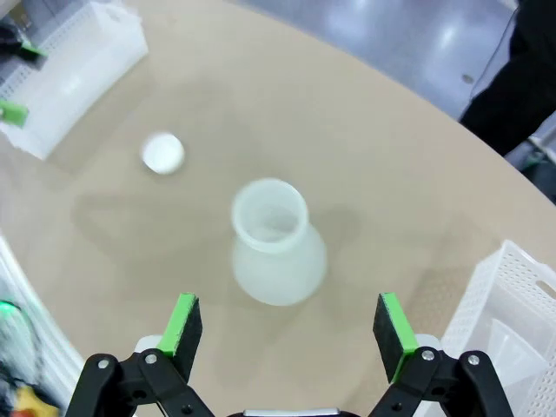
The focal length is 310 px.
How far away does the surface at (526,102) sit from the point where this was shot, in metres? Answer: Roughly 0.663 m.
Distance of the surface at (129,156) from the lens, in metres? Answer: Roughly 0.412 m.
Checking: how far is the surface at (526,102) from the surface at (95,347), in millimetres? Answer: Roughly 1119 mm.
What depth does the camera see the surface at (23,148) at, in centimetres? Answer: Roughly 36.3 cm.
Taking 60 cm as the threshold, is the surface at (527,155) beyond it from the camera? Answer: Yes.
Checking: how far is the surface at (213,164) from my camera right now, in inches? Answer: Roughly 15.8 in.
